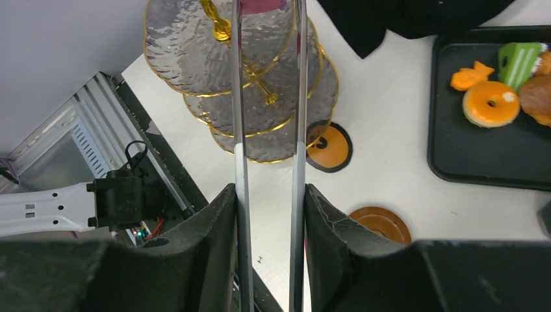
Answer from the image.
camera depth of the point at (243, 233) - 0.125 meters
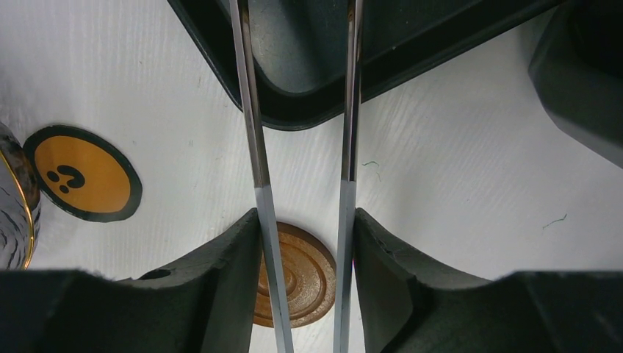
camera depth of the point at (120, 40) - 0.195 meters
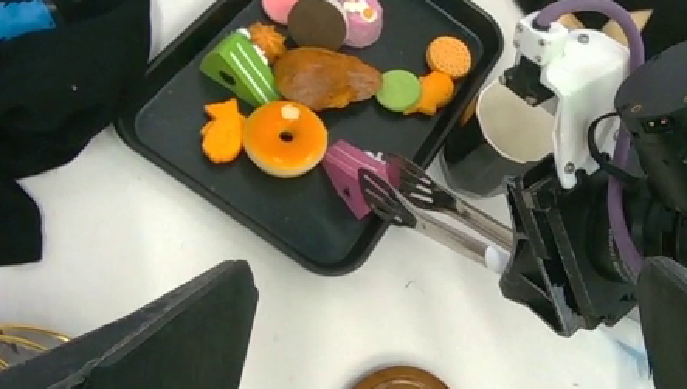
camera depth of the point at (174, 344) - 0.111 meters
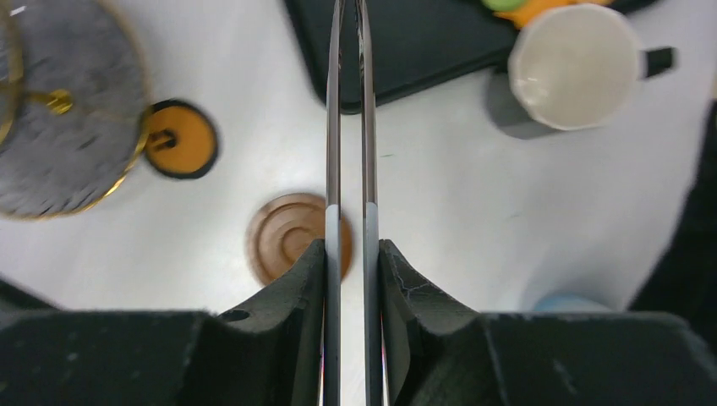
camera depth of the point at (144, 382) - 0.031 meters
